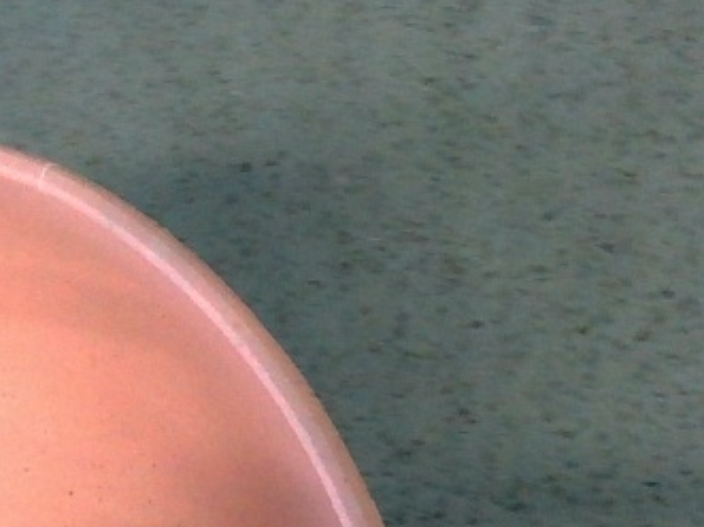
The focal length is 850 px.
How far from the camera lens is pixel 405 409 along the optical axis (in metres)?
0.219

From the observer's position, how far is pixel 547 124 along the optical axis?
0.826 feet

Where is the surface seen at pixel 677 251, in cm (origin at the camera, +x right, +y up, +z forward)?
(8.4, 0.2, 22.8)

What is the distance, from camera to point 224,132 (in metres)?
0.268

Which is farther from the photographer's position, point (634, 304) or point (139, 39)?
point (139, 39)

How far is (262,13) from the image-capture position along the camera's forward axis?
0.287 meters

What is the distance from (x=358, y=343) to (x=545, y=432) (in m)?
0.054

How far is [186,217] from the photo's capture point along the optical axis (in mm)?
256

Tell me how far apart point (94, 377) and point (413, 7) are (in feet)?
0.621

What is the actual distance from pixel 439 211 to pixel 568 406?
0.066 meters

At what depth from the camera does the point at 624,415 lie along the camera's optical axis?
0.691 feet

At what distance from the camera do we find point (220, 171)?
0.262m

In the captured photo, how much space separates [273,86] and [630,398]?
14.3cm

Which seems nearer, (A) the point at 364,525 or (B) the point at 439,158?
(A) the point at 364,525

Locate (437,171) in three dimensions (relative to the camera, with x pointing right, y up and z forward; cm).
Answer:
(2.4, 2.6, 25.0)

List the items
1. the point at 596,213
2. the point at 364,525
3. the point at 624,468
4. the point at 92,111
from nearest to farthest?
1. the point at 364,525
2. the point at 624,468
3. the point at 596,213
4. the point at 92,111

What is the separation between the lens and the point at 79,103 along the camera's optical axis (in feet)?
0.929

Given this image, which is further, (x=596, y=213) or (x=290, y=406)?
(x=596, y=213)

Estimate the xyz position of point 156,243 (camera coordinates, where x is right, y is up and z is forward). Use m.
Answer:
(-0.019, 0.002, 0.083)

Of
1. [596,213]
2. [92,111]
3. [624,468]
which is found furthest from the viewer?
[92,111]

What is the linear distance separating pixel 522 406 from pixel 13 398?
12.9cm

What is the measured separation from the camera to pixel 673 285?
224mm
